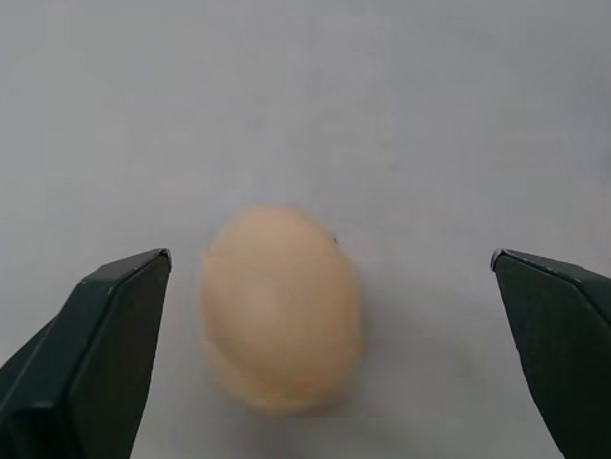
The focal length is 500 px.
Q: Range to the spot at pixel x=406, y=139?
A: ~16.8 cm.
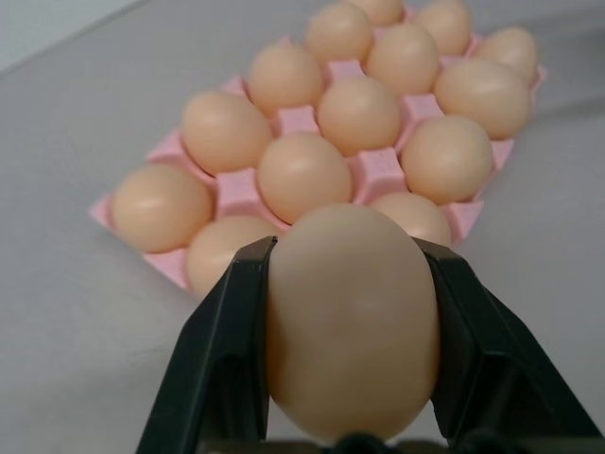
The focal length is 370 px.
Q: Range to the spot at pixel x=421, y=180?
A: ~15.8 cm.
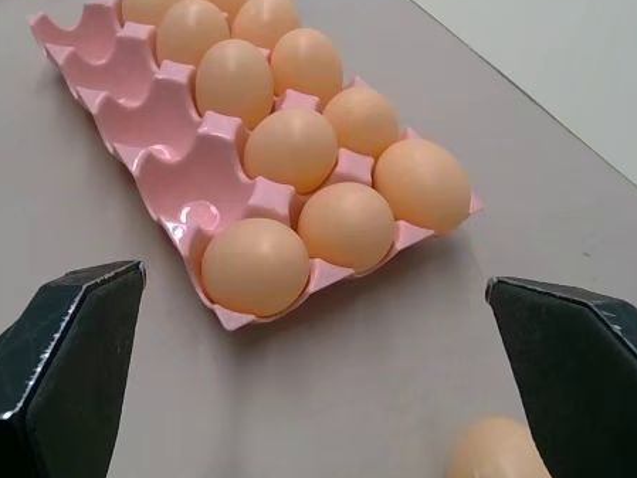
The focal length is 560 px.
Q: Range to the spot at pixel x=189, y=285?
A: ~24.1 cm.
